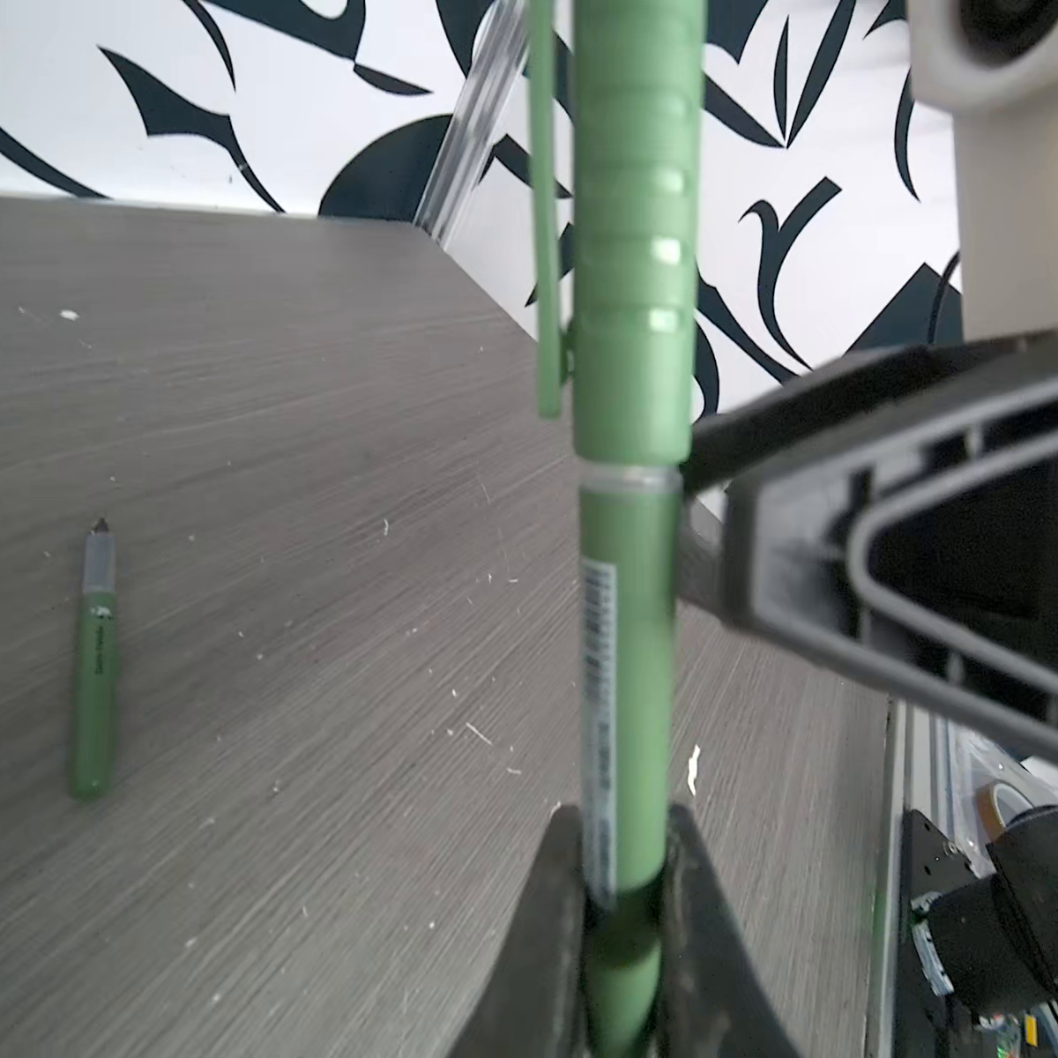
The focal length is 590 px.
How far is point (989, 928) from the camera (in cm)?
35.4
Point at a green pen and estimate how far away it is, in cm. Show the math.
Pixel: (97, 619)
Edge pixels: (89, 799), (107, 526)
Span in pixels = sqrt((107 - 89)^2 + (799 - 526)^2) = 274 px
Real span: about 11.9 cm
Depth = focal length * real span / span in pixels = 590 * 11.9 / 274 = 25.6 cm
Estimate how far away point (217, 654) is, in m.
0.274
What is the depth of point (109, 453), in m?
0.308
